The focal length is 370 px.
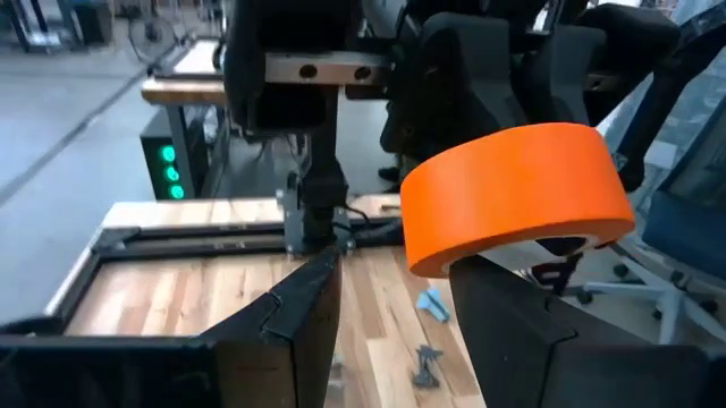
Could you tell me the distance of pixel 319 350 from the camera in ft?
0.244

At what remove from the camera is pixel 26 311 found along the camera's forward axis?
1555 mm

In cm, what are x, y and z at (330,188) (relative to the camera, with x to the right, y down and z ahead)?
(-5.8, -3.2, 61.2)

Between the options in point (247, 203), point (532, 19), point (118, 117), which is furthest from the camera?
point (118, 117)

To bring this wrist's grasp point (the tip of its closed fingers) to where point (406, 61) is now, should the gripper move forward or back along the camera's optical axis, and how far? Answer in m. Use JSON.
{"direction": "forward", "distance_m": 0.029}

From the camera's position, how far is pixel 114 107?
3641 millimetres

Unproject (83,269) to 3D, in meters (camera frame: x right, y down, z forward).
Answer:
(-0.501, 0.109, 0.644)

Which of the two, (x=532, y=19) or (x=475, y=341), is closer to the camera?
(x=475, y=341)

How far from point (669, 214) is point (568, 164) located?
1.863 meters

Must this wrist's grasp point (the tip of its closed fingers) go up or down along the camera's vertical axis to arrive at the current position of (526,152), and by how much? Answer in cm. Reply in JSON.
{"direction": "up", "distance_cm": 3.3}

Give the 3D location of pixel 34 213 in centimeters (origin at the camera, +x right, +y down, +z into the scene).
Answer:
(-194.4, 3.3, 213.3)

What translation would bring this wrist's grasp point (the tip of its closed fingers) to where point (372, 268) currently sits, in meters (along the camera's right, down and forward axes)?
(0.004, 0.102, 0.632)

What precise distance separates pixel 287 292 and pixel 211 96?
4.148 ft

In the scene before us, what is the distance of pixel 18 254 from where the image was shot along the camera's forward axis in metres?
1.848

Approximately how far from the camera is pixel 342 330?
1.954 feet

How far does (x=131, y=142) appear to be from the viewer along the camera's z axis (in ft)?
9.908

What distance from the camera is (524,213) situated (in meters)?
0.086

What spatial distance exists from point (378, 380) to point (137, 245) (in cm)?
54.6

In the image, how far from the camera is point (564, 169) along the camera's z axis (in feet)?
0.290

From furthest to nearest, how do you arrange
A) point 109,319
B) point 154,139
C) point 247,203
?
1. point 154,139
2. point 247,203
3. point 109,319

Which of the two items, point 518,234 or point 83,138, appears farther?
point 83,138

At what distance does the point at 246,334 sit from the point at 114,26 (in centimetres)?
552.7

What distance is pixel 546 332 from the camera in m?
0.061

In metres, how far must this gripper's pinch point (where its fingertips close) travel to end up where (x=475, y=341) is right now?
0.030

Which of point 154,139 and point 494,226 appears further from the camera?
point 154,139

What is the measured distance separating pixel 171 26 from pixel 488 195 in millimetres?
4903

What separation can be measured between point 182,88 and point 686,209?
202.3 centimetres
